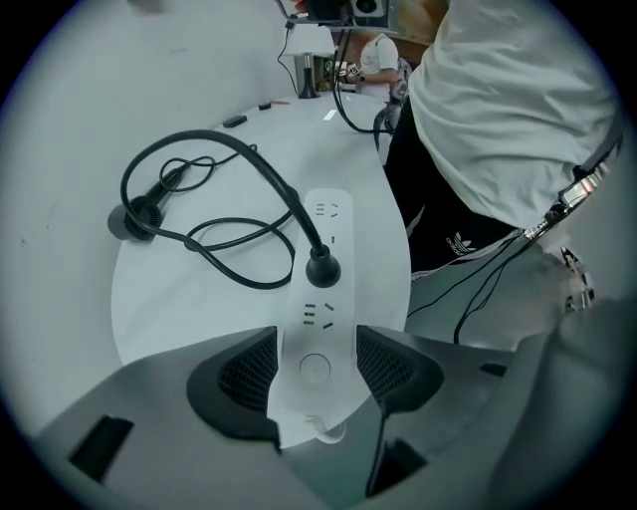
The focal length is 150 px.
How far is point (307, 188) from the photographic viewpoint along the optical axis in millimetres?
231

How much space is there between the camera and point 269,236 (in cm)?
19.6

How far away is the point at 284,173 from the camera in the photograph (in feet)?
0.801

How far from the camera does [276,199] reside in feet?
0.726
